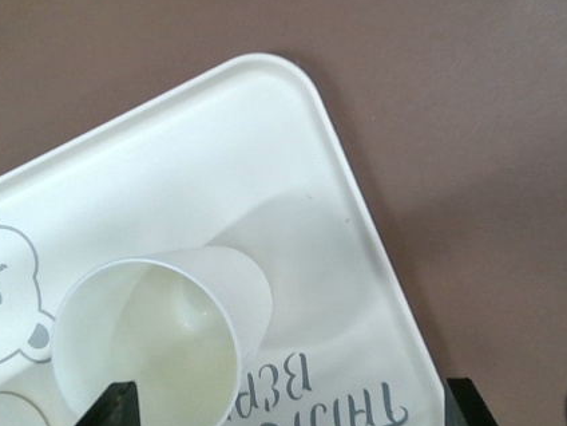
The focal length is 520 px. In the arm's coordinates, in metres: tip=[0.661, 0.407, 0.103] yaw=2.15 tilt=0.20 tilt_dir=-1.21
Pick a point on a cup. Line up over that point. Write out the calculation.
Cup: pixel (155, 350)
Where the gripper would land: (341, 302)
Offset right in the image ≈ -0.084 m
Offset up in the image ≈ -0.017 m
Image right, in the arm's axes = (cos(yaw), sin(yaw)) = (cos(2.15), sin(2.15)) = (-0.547, 0.837)
Image up, in the arm's axes = (-sin(yaw), cos(yaw)) = (-0.837, -0.547)
Move = offset right × image right + offset up × image up = -0.084 × (-0.547, 0.837) + (-0.017) × (-0.837, -0.547) = (0.060, -0.061) m
Target = tip + move = (0.661, 0.407) + (0.060, -0.061) = (0.721, 0.346) m
Length of the move = √(0.060² + (-0.061)²) = 0.086 m
Lined up before the move (within 0.02 m)? 0.086 ≥ 0.02, so no
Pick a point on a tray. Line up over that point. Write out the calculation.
Tray: pixel (163, 172)
Where the gripper would land: (341, 302)
Offset right in the image ≈ -0.093 m
Offset up in the image ≈ 0.067 m
Image right, in the arm's axes = (cos(yaw), sin(yaw)) = (cos(2.15), sin(2.15)) = (-0.547, 0.837)
Image up, in the arm's axes = (-sin(yaw), cos(yaw)) = (-0.837, -0.547)
Move = offset right × image right + offset up × image up = -0.093 × (-0.547, 0.837) + 0.067 × (-0.837, -0.547) = (-0.005, -0.114) m
Target = tip + move = (0.661, 0.407) + (-0.005, -0.114) = (0.656, 0.293) m
Length of the move = √((-0.005)² + (-0.114)²) = 0.114 m
Lined up before the move (within 0.02 m)? 0.114 ≥ 0.02, so no
